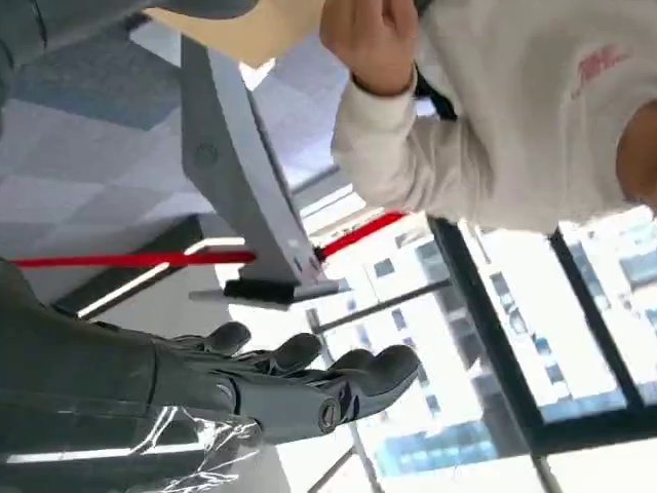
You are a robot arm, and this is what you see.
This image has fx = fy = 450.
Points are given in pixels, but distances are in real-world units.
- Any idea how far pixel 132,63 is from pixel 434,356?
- Measured point to point, pixel 132,63 and pixel 434,356 are 292 centimeters apart.
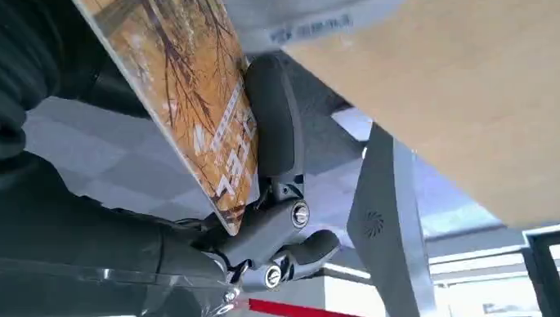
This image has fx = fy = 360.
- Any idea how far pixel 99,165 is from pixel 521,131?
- Measured point to point, pixel 99,165 and pixel 521,131 are 203 centimeters apart.
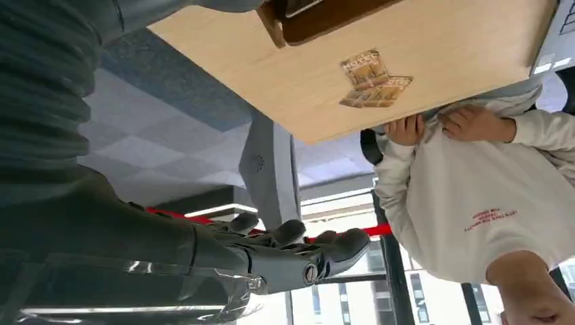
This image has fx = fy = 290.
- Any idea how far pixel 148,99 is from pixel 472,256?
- Measured point to point, pixel 148,99 and pixel 472,256 are 169 centimeters apart.
